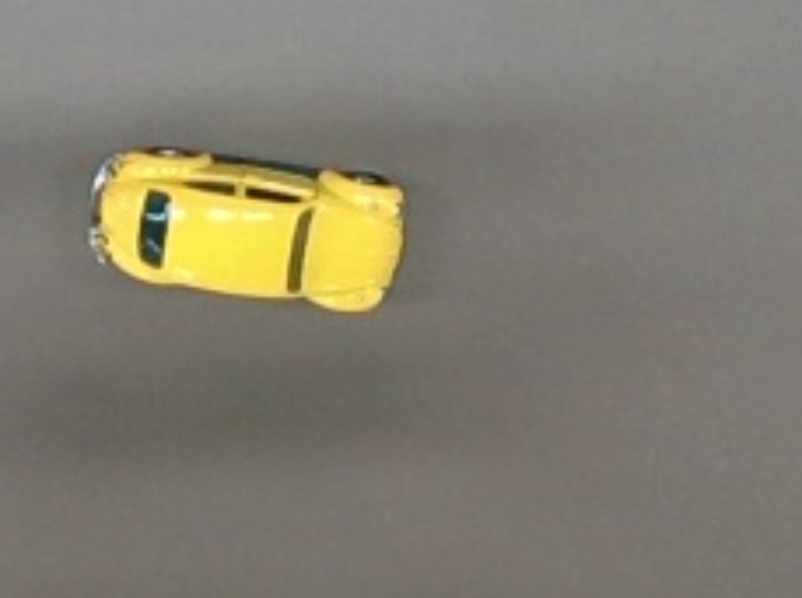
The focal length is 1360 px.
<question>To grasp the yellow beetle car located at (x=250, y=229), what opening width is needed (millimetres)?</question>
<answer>I'd say 47mm.</answer>
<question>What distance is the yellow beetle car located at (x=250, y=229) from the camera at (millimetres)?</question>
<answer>Around 454mm.</answer>
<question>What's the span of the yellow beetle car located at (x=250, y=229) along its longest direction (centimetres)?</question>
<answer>I'd put the yellow beetle car located at (x=250, y=229) at 11cm.</answer>
